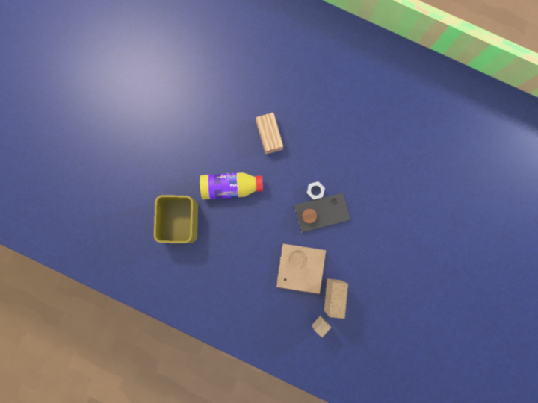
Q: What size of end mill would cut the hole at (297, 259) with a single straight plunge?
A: 0.036 metres
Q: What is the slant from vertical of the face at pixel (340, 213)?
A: 90 deg
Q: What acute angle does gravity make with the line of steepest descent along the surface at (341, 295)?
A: 90 deg
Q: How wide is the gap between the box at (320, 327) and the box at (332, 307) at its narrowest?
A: 0.012 metres
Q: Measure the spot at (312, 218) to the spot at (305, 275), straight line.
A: 0.114 metres
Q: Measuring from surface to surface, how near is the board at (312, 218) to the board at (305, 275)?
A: 0.027 metres
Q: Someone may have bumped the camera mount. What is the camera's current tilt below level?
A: 85 deg
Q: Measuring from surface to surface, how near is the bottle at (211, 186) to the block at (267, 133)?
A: 0.048 metres
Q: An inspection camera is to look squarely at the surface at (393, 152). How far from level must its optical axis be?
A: 90 deg
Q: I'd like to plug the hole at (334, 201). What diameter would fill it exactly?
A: 0.015 metres
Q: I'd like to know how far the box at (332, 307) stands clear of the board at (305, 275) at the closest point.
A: 0.012 metres
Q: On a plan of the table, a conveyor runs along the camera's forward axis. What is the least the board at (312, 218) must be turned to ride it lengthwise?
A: 73 deg
